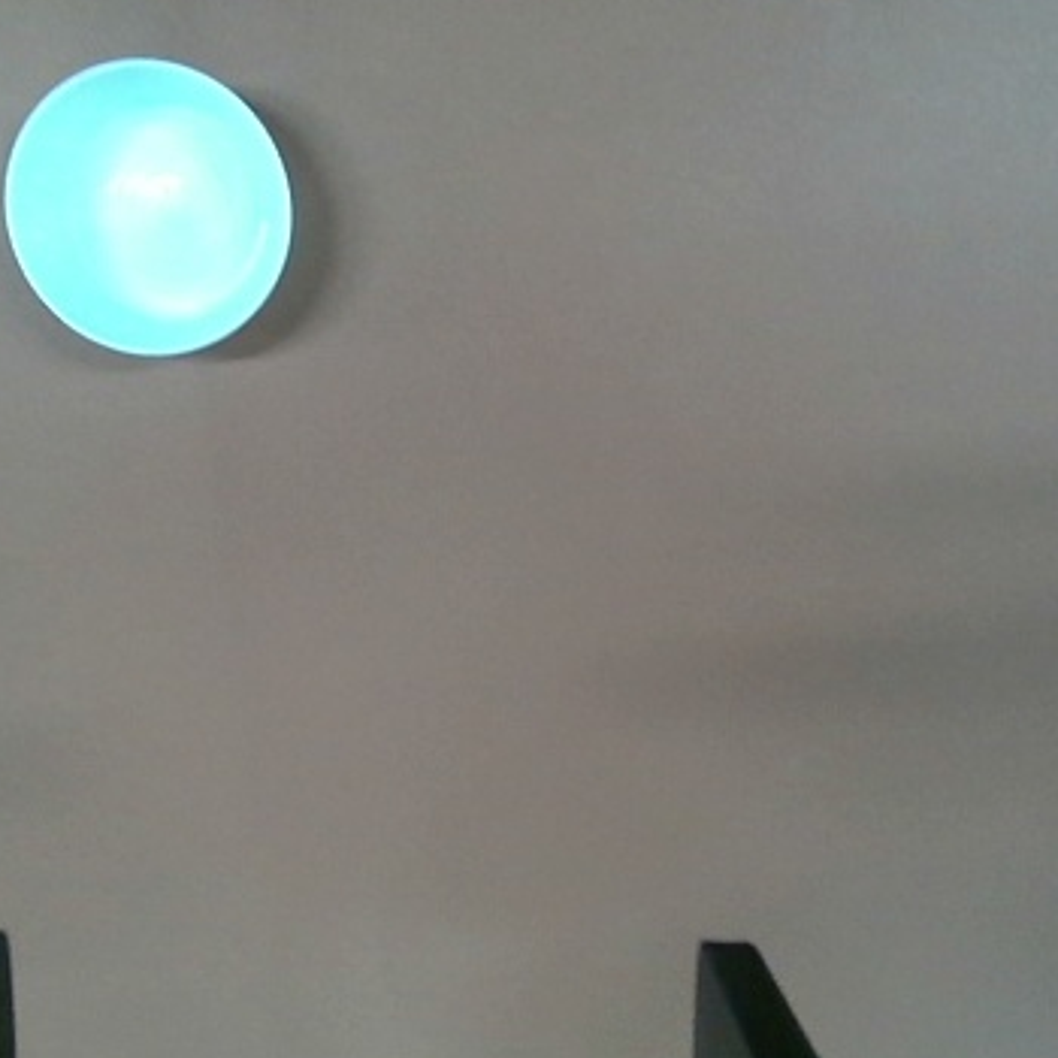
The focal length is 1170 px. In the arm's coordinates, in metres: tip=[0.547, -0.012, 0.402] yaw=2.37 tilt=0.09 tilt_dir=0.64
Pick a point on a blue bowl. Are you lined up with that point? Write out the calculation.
Blue bowl: at (149, 204)
Spot straight below the gripper: (424, 487)
Offset right in the picture ~ -0.122 m
Offset up in the picture ~ 0.133 m
Picture right, in the arm's axes = (cos(yaw), sin(yaw)) = (cos(2.37), sin(2.37)) = (-0.717, 0.697)
Picture up, in the arm's axes = (-sin(yaw), cos(yaw)) = (-0.697, -0.717)
Move = offset right * picture right + offset up * picture up = -0.122 * (-0.717, 0.697) + 0.133 * (-0.697, -0.717) = (-0.005, -0.180) m
New position = tip + move = (0.547, -0.012) + (-0.005, -0.180) = (0.542, -0.192) m
Distance to move = sqrt((-0.005)**2 + (-0.180)**2) = 0.180 m
Lined up (within 0.02 m)? 0.180 >= 0.02, so no
